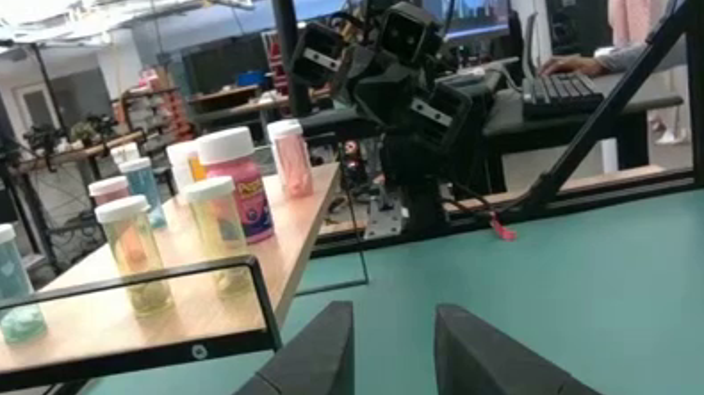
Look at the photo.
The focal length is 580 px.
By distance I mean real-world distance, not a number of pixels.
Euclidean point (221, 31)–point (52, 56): 1.37m
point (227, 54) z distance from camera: 4.47m
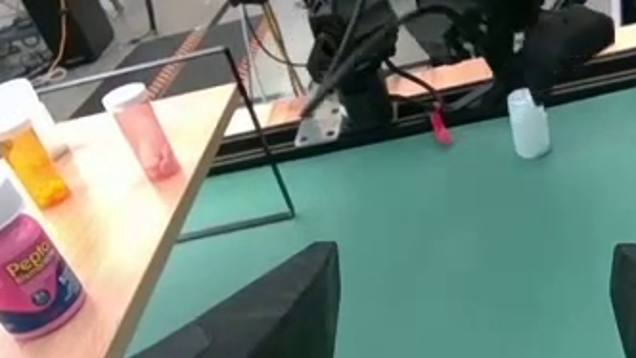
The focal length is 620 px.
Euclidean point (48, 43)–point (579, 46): 4.22m
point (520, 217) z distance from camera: 0.51m
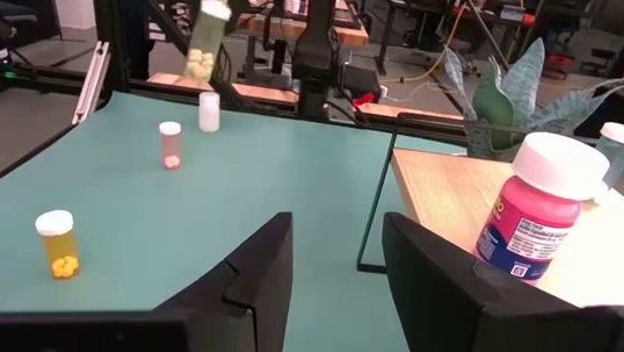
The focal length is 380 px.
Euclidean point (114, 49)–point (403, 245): 0.71m
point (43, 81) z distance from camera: 0.68m
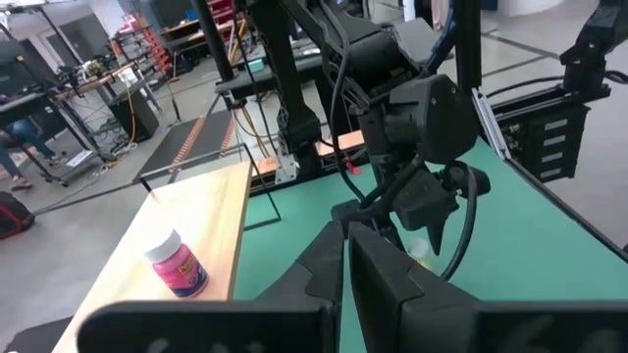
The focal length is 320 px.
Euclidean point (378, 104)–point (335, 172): 0.40m
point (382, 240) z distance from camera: 0.09m
